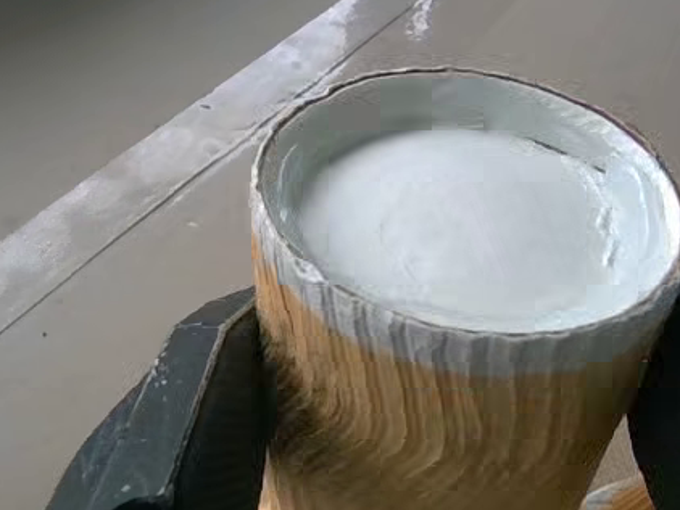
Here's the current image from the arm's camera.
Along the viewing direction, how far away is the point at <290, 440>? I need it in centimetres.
8.4 centimetres.
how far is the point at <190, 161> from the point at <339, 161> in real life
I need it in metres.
0.111 metres.
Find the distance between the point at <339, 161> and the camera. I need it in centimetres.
9.1 centimetres.
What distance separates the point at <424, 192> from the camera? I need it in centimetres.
8.7 centimetres.
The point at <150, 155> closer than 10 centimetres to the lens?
No.
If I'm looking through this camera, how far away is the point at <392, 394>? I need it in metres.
0.069 metres.
